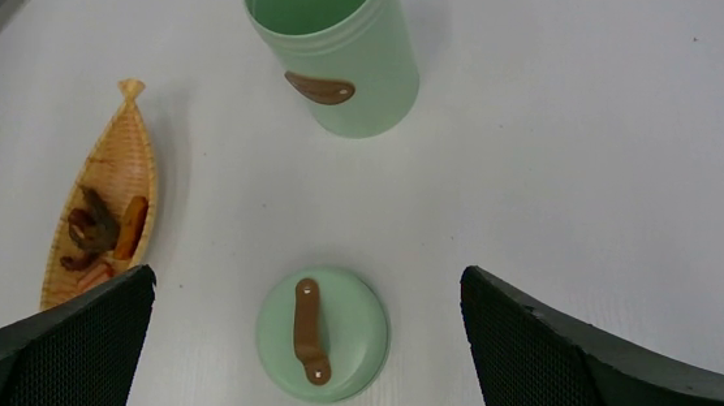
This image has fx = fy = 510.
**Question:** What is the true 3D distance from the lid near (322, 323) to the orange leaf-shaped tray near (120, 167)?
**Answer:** 0.27 meters

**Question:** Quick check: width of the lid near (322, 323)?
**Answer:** 0.10 meters

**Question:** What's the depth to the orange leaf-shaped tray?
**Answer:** 0.52 meters

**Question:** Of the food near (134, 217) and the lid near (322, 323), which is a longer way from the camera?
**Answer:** The food

